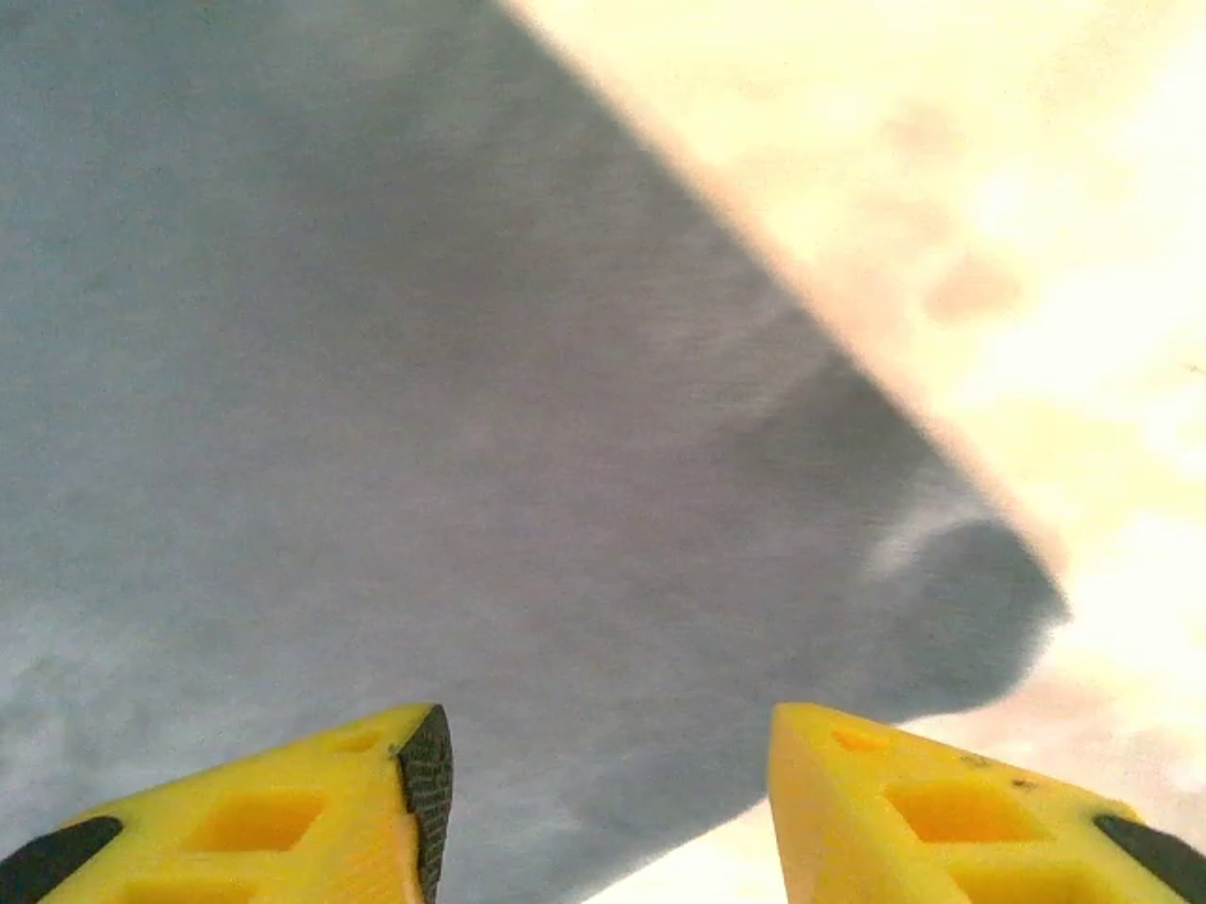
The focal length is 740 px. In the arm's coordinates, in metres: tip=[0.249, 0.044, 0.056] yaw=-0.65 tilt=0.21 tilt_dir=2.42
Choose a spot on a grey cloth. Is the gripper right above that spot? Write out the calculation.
Grey cloth: at (377, 377)
Going straight down, the gripper lands at: (662, 540)
Gap right in the image ≈ -0.052 m
Gap up in the image ≈ 0.028 m
Image right, in the arm's axes = (cos(yaw), sin(yaw)) = (cos(-0.65), sin(-0.65)) = (0.796, -0.605)
Image up, in the arm's axes = (-sin(yaw), cos(yaw)) = (0.605, 0.796)
Move = gap right × image right + gap up × image up = -0.052 × (0.796, -0.605) + 0.028 × (0.605, 0.796) = (-0.024, 0.054) m
Goal = tip + move = (0.249, 0.044) + (-0.024, 0.054) = (0.225, 0.098) m
Distance to move = √((-0.024)² + 0.054²) = 0.059 m
Lined up (within 0.02 m)? 0.059 ≥ 0.02, so no
